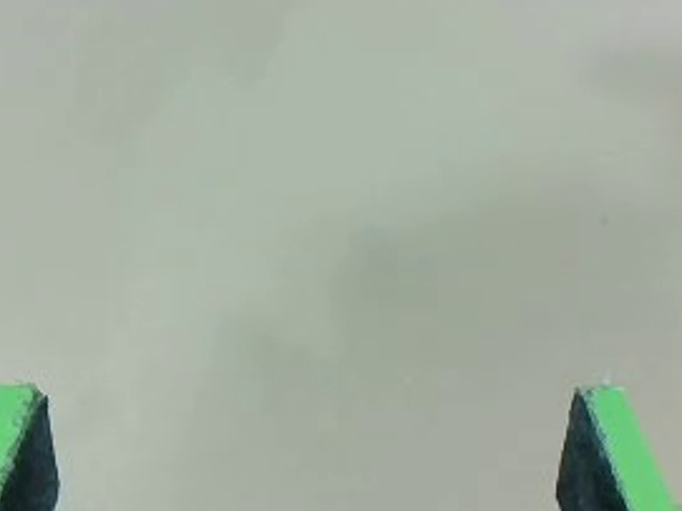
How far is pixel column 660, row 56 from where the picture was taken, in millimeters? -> approx. 296 millimeters
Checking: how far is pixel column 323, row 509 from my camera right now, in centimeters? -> approx. 33.9 centimeters
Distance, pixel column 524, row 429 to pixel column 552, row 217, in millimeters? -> approx. 84 millimeters
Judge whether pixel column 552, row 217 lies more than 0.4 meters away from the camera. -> no
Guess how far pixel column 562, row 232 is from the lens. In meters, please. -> approx. 0.313 meters
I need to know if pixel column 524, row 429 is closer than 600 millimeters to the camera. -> yes
